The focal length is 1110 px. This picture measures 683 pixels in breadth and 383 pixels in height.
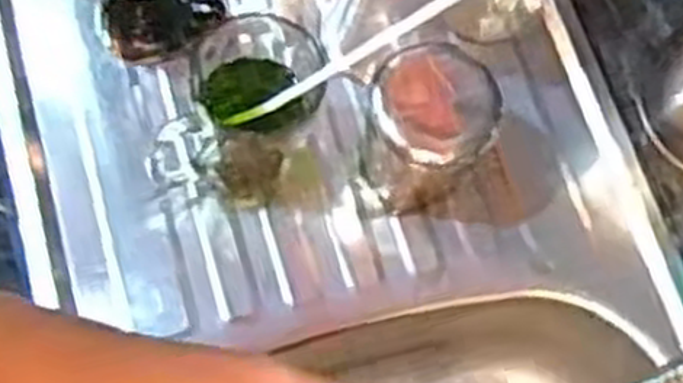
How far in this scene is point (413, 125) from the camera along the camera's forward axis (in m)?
0.637

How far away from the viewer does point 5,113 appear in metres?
0.780

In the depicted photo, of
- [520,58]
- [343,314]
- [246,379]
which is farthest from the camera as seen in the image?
[520,58]

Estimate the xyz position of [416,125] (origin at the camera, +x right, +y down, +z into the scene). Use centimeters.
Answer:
(4.2, -3.8, 63.7)

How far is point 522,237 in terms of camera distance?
2.347 feet

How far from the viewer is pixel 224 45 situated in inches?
26.14

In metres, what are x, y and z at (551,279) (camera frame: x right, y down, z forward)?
(0.131, 0.055, 0.714)

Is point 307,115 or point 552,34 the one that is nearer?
point 307,115

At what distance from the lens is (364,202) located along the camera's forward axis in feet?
2.383

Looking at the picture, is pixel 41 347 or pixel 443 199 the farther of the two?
pixel 443 199

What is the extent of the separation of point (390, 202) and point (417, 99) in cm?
9.5

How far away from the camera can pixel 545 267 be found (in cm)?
71.5

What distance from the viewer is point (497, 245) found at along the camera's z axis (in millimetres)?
717

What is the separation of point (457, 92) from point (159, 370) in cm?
23.1

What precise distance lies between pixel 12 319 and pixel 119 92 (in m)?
0.279

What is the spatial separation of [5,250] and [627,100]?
17.07 inches

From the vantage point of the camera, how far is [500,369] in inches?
31.01

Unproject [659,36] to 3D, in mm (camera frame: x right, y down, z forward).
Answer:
(216, -106, 778)

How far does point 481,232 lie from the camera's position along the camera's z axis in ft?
2.360

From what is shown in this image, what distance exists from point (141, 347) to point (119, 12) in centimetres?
25.9

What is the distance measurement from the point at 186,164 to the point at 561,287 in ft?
0.807

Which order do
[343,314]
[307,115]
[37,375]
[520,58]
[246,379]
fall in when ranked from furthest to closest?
1. [520,58]
2. [343,314]
3. [307,115]
4. [246,379]
5. [37,375]
